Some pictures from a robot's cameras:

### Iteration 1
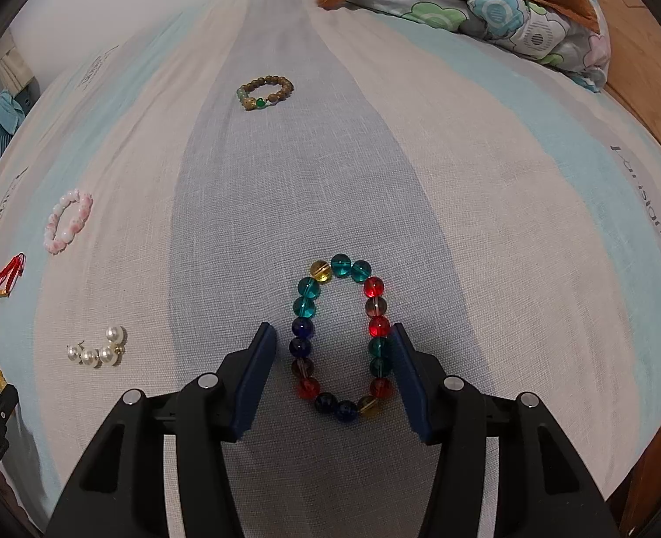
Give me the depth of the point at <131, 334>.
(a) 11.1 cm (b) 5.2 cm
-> (a)
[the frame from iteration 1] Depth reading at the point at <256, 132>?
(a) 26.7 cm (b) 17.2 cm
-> (b)
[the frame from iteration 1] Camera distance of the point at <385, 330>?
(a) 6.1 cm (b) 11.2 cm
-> (b)

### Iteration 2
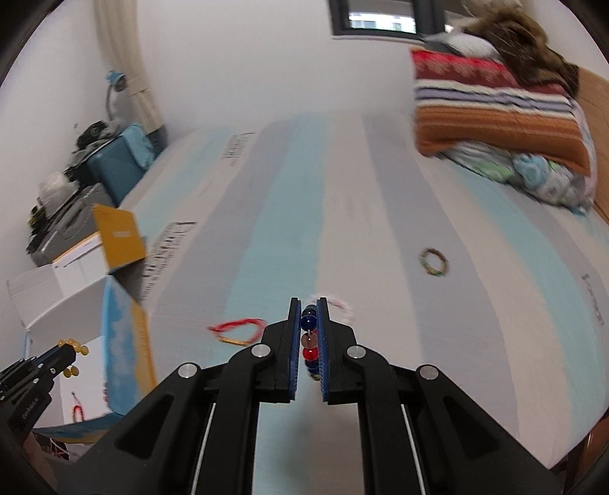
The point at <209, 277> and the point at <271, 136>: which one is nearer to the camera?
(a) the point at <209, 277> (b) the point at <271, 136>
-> (a)
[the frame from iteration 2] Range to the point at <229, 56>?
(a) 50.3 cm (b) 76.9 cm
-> (b)

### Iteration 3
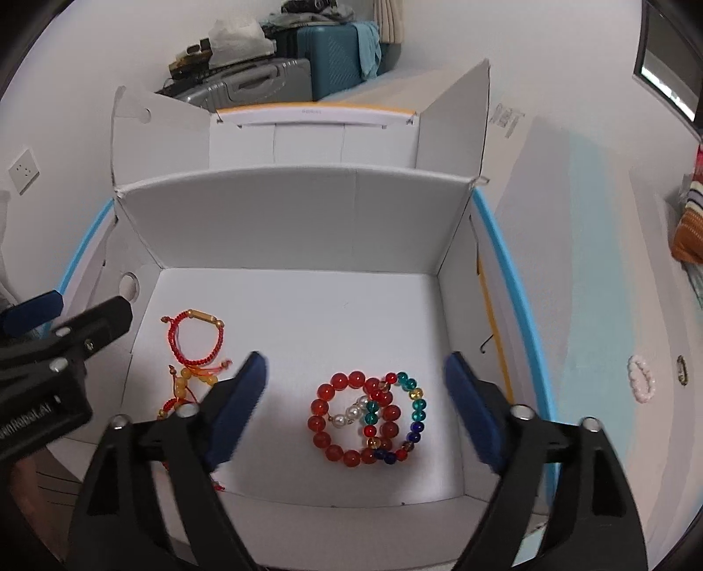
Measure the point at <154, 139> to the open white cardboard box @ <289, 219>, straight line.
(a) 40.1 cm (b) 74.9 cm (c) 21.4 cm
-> (c)
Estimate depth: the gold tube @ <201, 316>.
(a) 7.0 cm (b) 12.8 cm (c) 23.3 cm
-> (c)

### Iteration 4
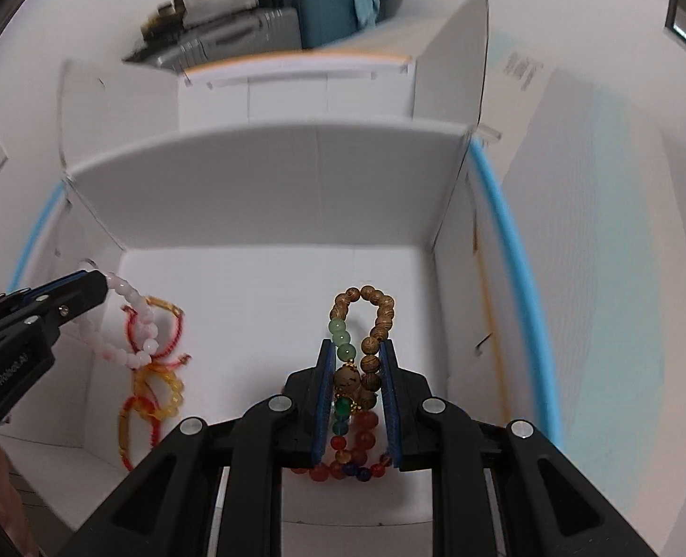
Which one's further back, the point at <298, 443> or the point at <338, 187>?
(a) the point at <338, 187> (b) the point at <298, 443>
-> (a)
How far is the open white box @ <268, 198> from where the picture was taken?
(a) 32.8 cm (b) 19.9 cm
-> (b)
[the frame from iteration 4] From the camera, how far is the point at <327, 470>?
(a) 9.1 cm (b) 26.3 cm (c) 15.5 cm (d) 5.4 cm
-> (c)
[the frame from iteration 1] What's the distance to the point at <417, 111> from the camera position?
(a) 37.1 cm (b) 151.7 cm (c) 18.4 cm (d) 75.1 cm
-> (c)
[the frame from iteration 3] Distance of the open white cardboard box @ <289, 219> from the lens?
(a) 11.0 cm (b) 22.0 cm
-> (b)
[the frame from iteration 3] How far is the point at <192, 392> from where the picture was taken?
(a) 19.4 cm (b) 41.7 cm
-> (a)
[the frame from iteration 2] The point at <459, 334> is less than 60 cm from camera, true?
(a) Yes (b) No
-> (a)
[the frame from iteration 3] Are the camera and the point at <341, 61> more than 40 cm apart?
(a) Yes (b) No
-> (a)
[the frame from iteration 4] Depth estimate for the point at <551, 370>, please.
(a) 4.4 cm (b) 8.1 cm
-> (b)
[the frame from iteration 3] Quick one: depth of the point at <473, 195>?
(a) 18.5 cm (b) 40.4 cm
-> (a)
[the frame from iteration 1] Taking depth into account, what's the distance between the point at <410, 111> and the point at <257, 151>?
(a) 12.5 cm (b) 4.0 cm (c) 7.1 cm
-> (a)
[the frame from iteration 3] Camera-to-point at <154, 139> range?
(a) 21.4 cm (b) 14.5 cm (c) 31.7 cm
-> (a)
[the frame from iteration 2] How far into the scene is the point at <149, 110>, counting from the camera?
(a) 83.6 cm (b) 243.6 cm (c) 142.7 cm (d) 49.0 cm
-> (a)
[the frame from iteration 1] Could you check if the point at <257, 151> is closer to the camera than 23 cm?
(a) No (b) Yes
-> (b)
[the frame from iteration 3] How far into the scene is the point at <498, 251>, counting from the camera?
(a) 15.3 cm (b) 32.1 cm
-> (a)
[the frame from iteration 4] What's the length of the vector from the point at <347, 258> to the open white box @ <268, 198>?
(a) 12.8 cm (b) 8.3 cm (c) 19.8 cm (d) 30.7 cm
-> (b)
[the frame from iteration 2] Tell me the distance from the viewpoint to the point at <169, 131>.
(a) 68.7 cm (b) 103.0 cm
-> (b)
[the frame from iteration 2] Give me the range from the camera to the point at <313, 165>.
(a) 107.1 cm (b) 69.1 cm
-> (b)
